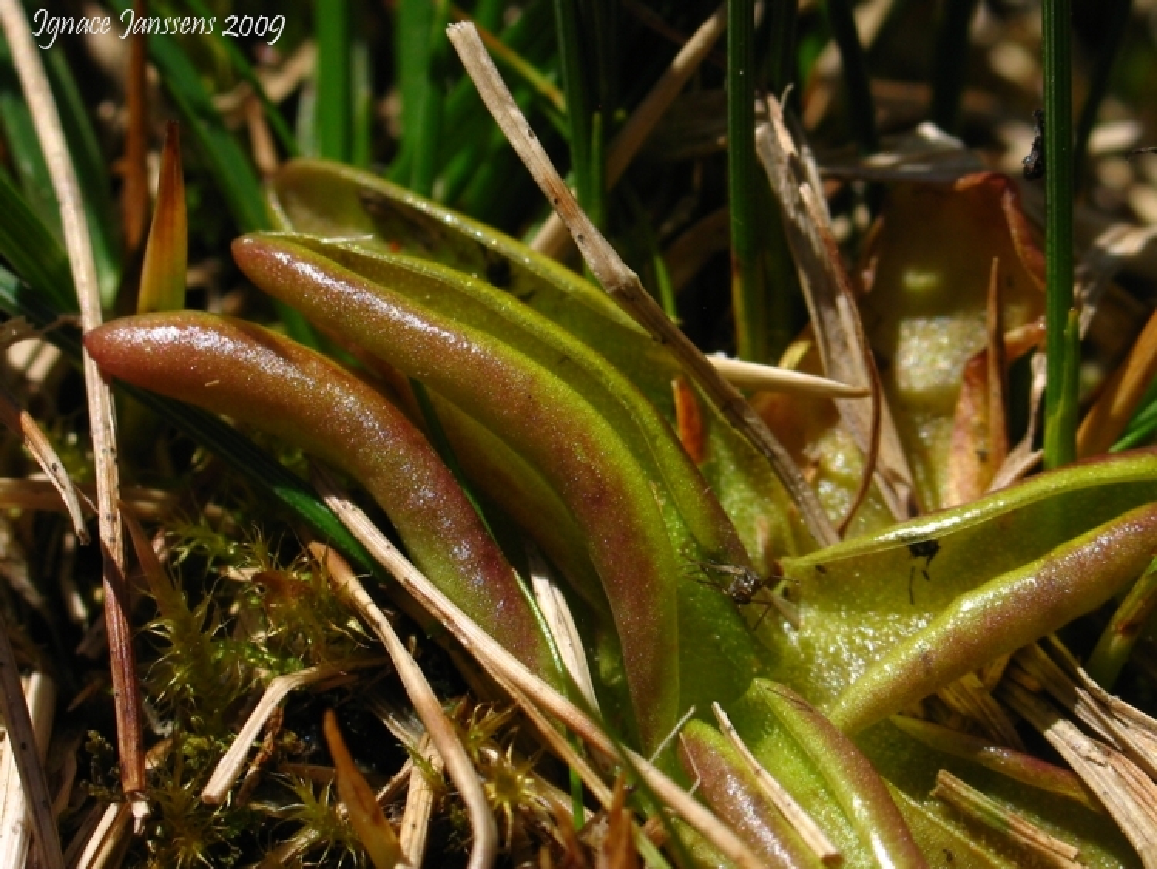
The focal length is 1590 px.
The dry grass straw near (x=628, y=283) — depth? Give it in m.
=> 0.067
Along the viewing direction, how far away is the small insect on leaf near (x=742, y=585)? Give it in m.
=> 0.067
